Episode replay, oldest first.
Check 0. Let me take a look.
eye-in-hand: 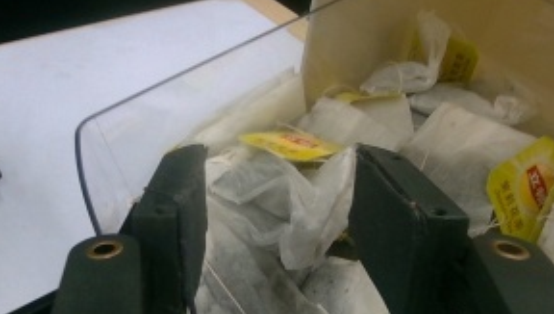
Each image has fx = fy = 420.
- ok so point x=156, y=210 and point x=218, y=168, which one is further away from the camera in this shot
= point x=218, y=168
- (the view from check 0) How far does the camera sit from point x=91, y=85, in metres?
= 0.349
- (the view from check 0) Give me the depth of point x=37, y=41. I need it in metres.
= 0.381
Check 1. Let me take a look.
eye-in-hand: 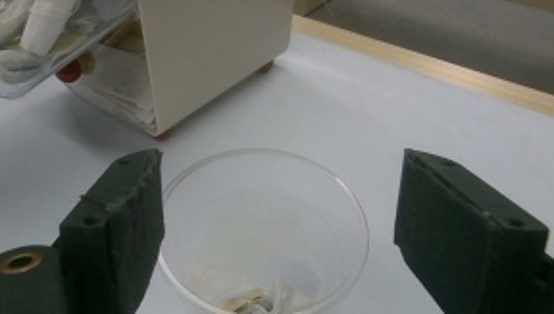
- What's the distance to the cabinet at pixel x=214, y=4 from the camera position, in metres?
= 0.261
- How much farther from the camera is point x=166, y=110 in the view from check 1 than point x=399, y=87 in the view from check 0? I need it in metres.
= 0.096
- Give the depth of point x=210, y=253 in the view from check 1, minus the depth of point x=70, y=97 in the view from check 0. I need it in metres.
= -0.159
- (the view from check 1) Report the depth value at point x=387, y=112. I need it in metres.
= 0.344
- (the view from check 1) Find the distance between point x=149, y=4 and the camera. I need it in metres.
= 0.217
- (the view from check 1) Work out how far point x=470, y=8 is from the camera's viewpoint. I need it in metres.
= 2.208
